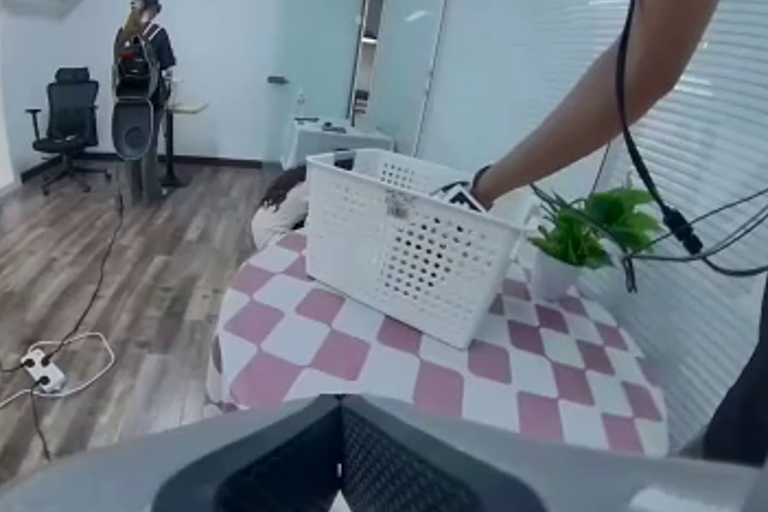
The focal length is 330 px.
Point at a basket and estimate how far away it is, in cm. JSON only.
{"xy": [416, 259], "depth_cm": 46.2}
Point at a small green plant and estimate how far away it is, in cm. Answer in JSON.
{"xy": [576, 230], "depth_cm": 59.5}
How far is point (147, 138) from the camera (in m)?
2.204
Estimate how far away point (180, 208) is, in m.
2.531
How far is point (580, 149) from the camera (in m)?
0.348
